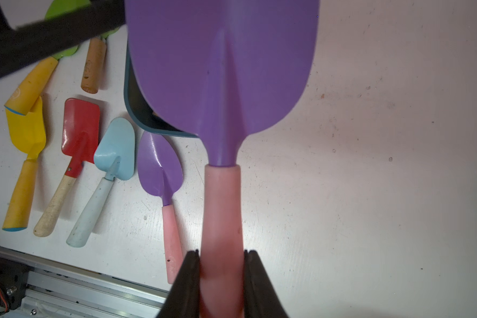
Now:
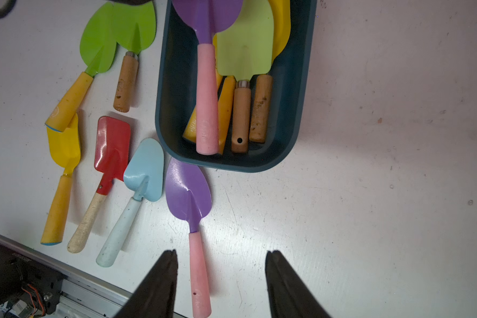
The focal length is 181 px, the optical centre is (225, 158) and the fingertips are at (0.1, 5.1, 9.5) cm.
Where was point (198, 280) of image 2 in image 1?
[172, 247]
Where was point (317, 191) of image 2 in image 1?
[276, 159]
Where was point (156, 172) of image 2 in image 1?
[128, 151]
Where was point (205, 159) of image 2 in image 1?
[176, 131]
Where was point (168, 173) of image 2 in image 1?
[139, 151]
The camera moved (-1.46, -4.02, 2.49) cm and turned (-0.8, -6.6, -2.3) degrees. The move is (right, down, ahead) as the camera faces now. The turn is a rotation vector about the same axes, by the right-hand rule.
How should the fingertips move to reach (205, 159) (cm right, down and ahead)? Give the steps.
Match in image 1: (176, 131)
Lens distortion: small
Without the rotation = (176, 131) rotated by (0.8, 6.6, 2.3) degrees = (199, 128)
Disparity in y = 128 - 159 = -31 px
Pixels from centre = 128 - 158 = -30 px
Depth = (focal length * move down - pixels from centre * move ahead) / disparity = (181 * (-4.02) - (-30) * 2.49) / (-31) = (-727.62 - (-74.7)) / (-31) = -652.92 / (-31) = 21.1 cm
Right of the camera = (x - centre x) * depth / focal length = (205 - 225) * 21.1 / 181 = -2.3 cm
Down from the camera = (y - centre y) * depth / focal length = (159 - 158) * 21.1 / 181 = 0.1 cm
Offset = (right, down, depth) - fingertips = (-2.3, 0.1, 21.1) - (0.1, 5.1, 9.5) = (-2.4, -5.0, 11.6) cm
Between the fingers? no
